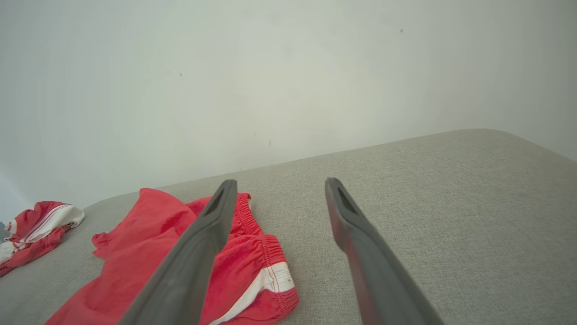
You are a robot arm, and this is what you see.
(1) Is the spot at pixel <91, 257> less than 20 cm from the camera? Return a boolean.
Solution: false
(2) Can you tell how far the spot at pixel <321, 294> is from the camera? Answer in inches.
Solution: around 8.1 in
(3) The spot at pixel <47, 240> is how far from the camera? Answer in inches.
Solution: around 15.9 in
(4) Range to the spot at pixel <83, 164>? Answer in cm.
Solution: around 78.9 cm
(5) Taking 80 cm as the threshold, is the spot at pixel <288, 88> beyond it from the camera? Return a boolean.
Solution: false
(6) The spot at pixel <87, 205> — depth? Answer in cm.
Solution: around 88.0 cm
